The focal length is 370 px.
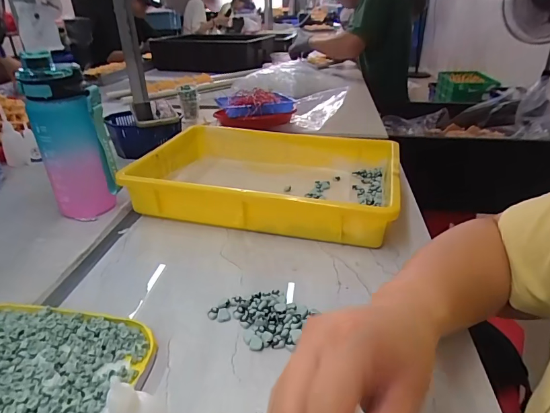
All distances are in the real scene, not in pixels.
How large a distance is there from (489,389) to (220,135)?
21.32 inches

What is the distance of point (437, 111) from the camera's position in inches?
50.85

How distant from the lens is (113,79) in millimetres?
1444

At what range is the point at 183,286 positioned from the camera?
400mm

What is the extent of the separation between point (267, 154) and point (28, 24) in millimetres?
451

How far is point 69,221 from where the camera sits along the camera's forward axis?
1.718ft

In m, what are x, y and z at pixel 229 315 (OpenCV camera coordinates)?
(-0.044, 0.105, 0.362)

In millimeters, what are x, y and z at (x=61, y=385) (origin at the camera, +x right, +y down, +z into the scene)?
(-163, 136, 285)

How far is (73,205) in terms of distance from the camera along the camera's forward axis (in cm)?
52.3

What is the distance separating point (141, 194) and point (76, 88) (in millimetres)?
150

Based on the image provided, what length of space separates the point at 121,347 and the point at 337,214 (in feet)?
0.847

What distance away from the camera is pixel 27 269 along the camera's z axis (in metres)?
0.430

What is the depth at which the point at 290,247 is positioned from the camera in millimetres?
468

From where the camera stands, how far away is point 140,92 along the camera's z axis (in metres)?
0.984

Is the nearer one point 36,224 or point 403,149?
point 36,224

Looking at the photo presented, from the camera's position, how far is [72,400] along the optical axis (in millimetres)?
273

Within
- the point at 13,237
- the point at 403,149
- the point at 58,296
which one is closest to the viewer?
the point at 58,296

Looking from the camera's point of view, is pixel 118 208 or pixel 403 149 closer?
pixel 118 208

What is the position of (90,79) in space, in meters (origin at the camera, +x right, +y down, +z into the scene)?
(-0.711, -0.488, 1.441)

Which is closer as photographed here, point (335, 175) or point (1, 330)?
point (1, 330)

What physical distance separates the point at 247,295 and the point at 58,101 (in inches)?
13.07

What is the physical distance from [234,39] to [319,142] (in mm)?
1103

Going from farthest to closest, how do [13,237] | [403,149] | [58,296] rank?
[403,149] > [13,237] > [58,296]
